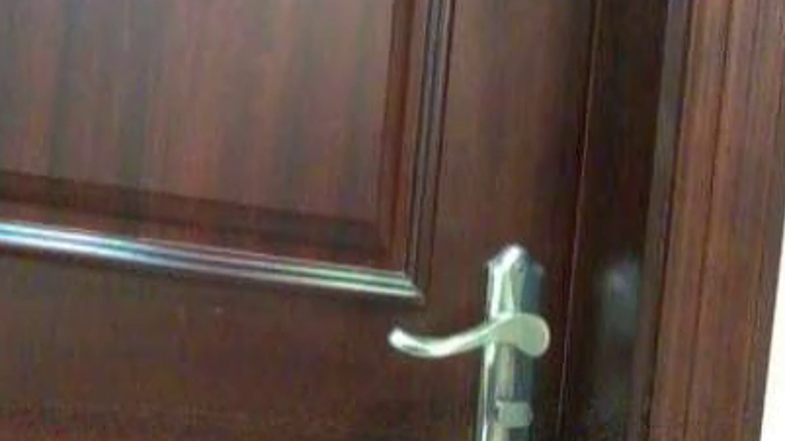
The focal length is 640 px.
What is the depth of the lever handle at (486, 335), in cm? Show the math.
True span ~ 12.0 cm
Edges: (389, 337), (549, 334)
Apparent span = sqrt((549 - 389)**2 + (337 - 334)**2) = 160 px
Distance = focal length * true span / apparent span = 640 * 12.0 / 160 = 48.0 cm
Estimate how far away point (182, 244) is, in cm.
49.5
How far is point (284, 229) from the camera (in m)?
0.498
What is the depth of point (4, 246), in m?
0.488
